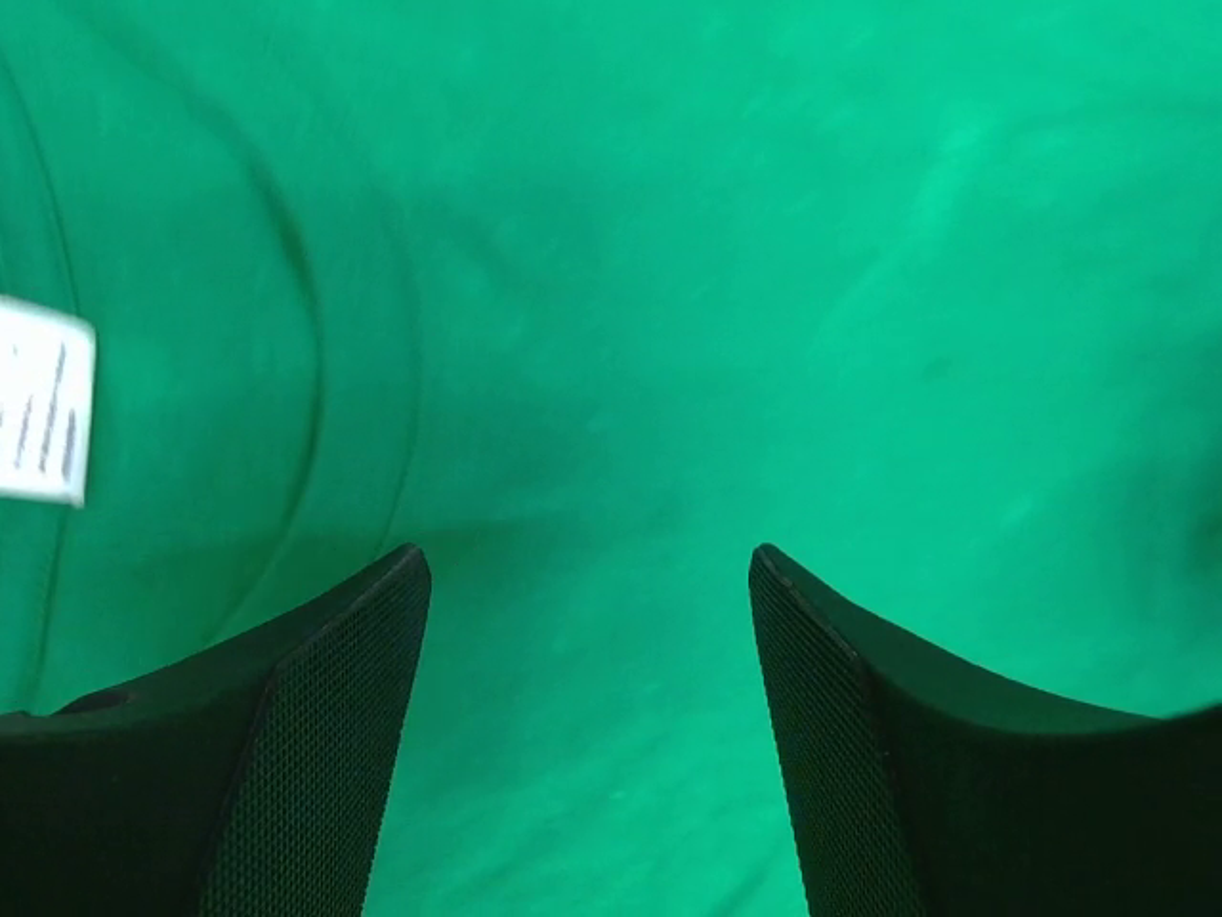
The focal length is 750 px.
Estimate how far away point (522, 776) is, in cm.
19.2
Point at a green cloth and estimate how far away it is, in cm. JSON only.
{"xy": [587, 300], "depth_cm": 17.8}
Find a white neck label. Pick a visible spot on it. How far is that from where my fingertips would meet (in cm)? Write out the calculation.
Where the fingertips would meet: at (583, 562), depth ≈ 14.9 cm
White neck label: at (48, 348), depth ≈ 13.3 cm
Forward = object depth - fingertip depth = 13.3 - 14.9 = -1.6 cm
Right of the fingertips ≈ -9.6 cm
Down from the fingertips ≈ -4.0 cm
Total distance = sqrt(forward^2 + right^2 + down^2) = sqrt((-1.6)^2 + (-9.6)^2 + (-4.0)^2) = 10.5 cm
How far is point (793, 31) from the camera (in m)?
0.19
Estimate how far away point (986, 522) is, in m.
0.25
